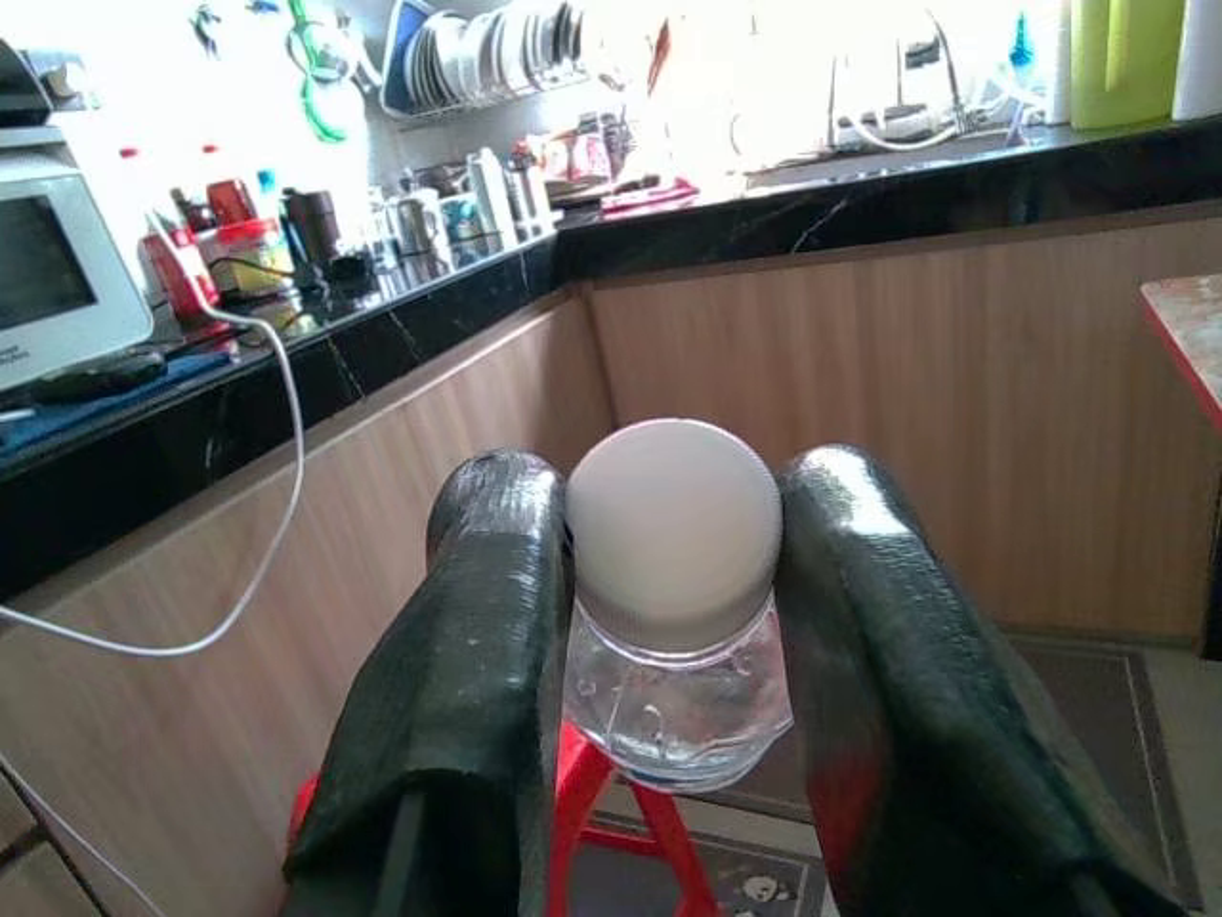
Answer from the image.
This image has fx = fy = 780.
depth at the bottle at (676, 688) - 11 cm.
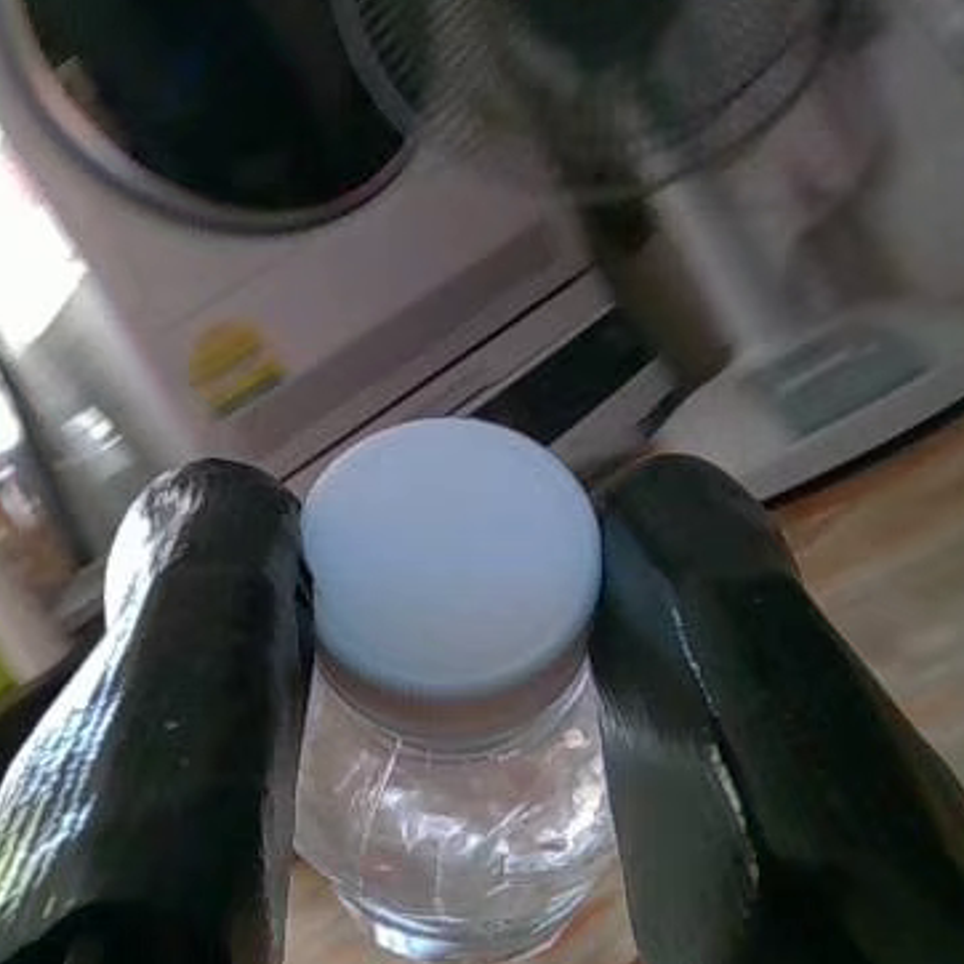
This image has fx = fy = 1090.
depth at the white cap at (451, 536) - 10 cm.
